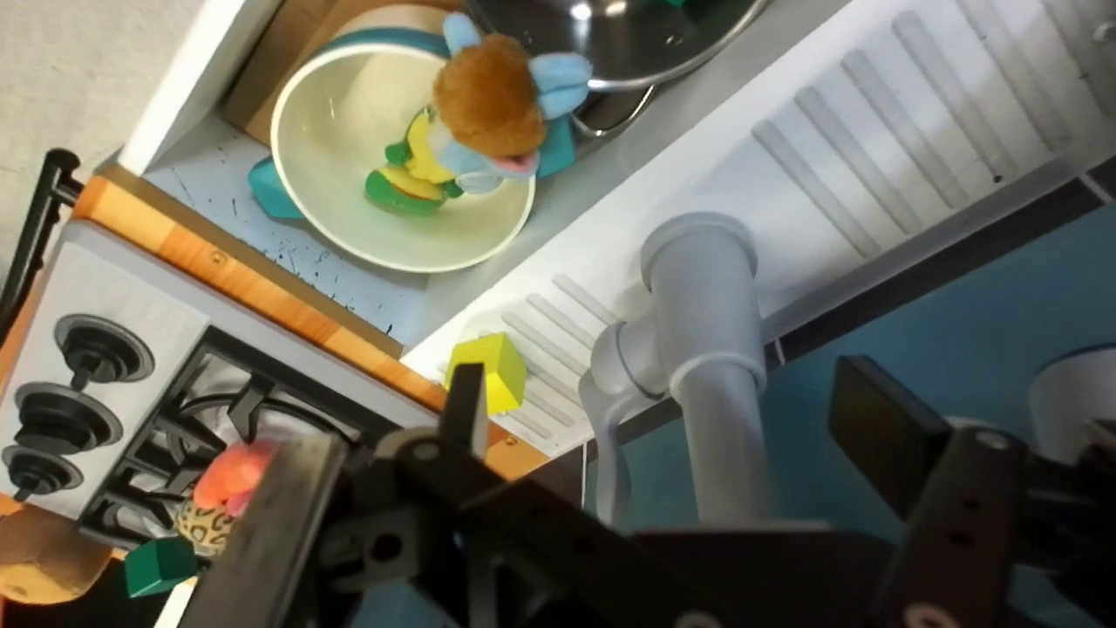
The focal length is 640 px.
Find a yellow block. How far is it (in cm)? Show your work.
Pixel: (490, 350)
Edge pixels: (477, 339), (497, 412)
Apparent span = √((497 - 477)² + (412 - 339)²) = 76 px
Actual span ≈ 3.8 cm
Distance = focal length × actual span / apparent span = 640 × 3.8 / 76 = 32.0 cm
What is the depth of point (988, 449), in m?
0.118
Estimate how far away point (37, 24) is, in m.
0.819
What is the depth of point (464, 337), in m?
0.332
